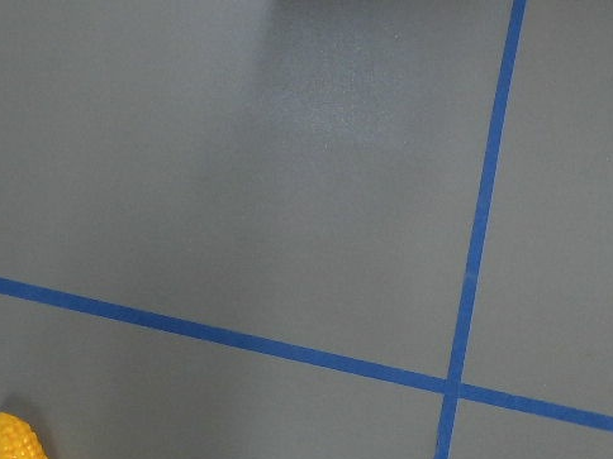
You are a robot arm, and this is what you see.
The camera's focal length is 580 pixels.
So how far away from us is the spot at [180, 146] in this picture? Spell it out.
four hundred twenty millimetres
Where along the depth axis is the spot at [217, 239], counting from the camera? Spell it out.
four hundred thirteen millimetres
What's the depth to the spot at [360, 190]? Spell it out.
four hundred twenty-six millimetres
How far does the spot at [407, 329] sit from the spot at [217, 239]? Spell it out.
one hundred forty-eight millimetres
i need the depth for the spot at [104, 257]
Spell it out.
four hundred five millimetres
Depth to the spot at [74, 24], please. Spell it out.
four hundred twenty-six millimetres
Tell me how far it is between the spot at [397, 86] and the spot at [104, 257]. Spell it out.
two hundred forty-six millimetres
